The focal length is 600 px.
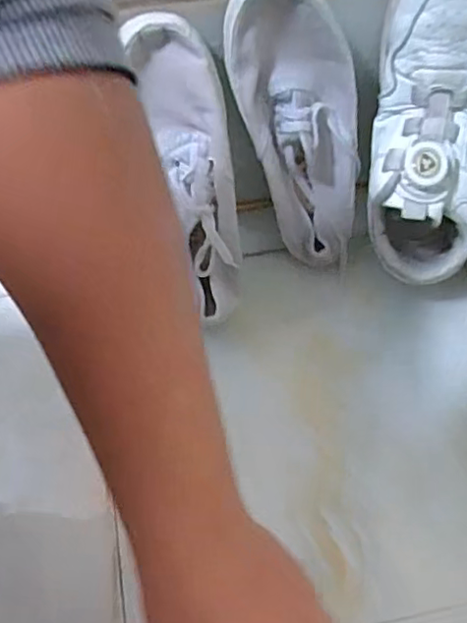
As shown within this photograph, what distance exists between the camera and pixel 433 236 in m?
0.470

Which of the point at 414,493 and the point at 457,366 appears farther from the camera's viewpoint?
the point at 457,366

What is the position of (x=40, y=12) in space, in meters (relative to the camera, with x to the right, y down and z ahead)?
(-0.049, -0.076, 0.174)

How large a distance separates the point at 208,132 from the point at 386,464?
0.833 feet

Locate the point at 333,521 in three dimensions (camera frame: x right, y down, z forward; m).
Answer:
(0.067, 0.141, 0.385)

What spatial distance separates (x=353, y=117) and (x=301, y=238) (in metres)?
0.094

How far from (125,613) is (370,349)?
25.2 cm

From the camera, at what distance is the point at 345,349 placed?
454 mm

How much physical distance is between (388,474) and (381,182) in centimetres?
19.8

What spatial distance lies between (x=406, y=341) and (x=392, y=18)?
0.215 m

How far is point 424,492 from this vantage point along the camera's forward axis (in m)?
0.394

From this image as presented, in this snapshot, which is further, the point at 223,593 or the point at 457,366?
the point at 457,366

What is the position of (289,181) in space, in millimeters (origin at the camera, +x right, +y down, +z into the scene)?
(43, -94, 459)

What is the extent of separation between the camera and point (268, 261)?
0.507 m

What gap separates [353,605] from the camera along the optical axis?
1.164ft

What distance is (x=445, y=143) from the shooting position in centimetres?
40.0

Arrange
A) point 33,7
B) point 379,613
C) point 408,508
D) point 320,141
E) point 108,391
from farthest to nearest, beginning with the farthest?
point 320,141 > point 408,508 > point 379,613 > point 108,391 > point 33,7

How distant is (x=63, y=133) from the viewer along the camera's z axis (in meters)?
0.181

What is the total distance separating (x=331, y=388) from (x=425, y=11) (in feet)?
0.803

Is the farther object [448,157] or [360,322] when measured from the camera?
[360,322]

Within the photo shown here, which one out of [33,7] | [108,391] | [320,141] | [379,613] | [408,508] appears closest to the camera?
[33,7]

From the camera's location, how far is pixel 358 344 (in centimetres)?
45.7

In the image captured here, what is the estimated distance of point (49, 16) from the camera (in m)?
0.176
